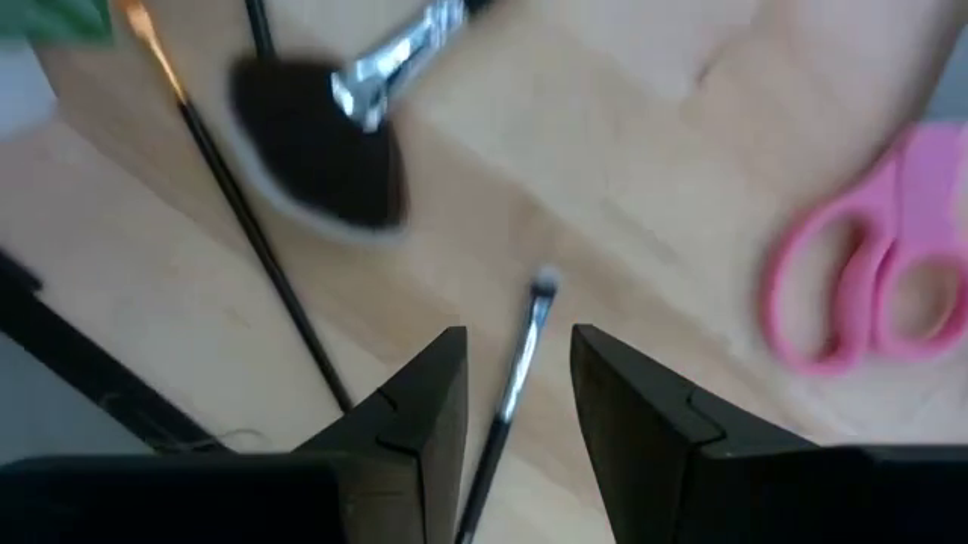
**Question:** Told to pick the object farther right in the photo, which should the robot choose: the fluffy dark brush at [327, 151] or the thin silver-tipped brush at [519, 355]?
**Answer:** The thin silver-tipped brush

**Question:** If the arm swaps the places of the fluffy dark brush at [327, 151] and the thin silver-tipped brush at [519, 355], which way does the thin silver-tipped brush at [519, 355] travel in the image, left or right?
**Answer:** Left

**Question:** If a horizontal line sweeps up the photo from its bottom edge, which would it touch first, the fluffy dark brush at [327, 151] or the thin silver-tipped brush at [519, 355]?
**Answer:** The thin silver-tipped brush

